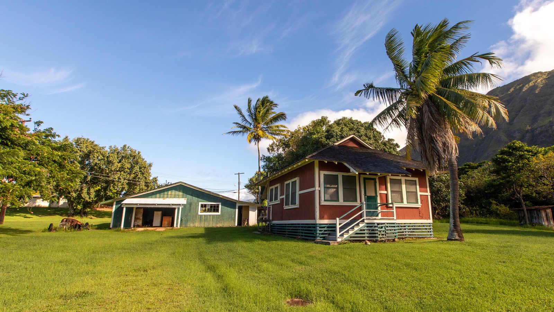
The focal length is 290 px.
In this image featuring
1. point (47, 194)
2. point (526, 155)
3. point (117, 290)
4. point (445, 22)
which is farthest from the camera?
point (526, 155)

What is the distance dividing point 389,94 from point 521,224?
1944 centimetres

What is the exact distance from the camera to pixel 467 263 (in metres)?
7.11

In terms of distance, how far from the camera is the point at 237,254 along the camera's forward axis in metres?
9.55

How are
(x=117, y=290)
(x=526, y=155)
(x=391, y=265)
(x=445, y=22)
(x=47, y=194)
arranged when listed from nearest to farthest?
1. (x=117, y=290)
2. (x=391, y=265)
3. (x=445, y=22)
4. (x=47, y=194)
5. (x=526, y=155)

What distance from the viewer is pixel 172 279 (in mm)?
6676

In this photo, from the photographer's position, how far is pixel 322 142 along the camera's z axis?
1088 inches

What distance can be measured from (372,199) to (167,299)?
1124 centimetres

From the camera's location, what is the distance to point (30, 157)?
16953 millimetres

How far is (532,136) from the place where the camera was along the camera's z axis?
78.0 metres

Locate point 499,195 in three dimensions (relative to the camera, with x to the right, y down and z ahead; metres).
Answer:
(22.67, 4.00, 29.11)

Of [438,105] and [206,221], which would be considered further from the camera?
[206,221]

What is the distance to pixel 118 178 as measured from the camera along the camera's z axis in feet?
133

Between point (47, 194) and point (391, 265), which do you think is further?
point (47, 194)

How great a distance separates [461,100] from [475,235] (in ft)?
22.4

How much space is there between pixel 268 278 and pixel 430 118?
1006cm

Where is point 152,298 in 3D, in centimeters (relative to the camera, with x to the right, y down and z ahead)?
(-235, 268, 539)

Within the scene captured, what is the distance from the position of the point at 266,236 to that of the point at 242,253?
597 cm

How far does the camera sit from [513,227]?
67.5 feet

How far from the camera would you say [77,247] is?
1212 centimetres

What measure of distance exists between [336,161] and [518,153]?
25951 mm

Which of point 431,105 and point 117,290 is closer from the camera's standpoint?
point 117,290

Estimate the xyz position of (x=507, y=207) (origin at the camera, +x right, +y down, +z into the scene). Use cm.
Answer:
(2225, 497, 2762)
